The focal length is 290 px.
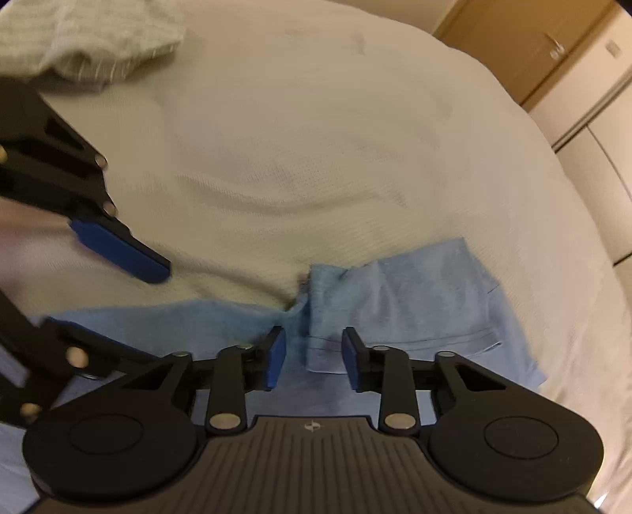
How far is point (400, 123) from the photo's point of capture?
1.053ft

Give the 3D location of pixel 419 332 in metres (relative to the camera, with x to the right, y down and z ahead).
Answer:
(0.075, 0.045, 0.197)

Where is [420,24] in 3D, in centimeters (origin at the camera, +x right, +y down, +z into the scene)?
(70.8, -161.5, 135.5)

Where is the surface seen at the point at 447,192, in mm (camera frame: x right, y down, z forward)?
(148, -85, 297)

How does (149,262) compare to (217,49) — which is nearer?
(149,262)

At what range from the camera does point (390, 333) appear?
0.616ft

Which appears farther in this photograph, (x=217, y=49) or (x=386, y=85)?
(x=386, y=85)

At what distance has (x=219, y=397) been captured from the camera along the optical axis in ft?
0.219

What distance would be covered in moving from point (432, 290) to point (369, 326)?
0.225 feet

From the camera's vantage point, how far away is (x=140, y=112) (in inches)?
7.57

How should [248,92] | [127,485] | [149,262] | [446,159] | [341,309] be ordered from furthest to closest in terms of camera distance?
[446,159], [248,92], [341,309], [149,262], [127,485]

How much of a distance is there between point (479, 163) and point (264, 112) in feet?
1.012

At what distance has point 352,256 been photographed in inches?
8.40

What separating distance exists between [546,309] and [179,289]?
0.408m

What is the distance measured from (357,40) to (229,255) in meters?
0.430

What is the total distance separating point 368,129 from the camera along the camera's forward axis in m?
0.291

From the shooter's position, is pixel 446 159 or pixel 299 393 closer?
pixel 299 393

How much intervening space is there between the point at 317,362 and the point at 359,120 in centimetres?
25.7

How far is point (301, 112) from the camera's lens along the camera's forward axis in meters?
0.262

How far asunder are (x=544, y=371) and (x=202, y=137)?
0.426m

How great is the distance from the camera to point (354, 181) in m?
0.248

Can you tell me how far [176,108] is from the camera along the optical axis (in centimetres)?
20.8

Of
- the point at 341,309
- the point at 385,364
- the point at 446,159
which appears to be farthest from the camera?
the point at 446,159
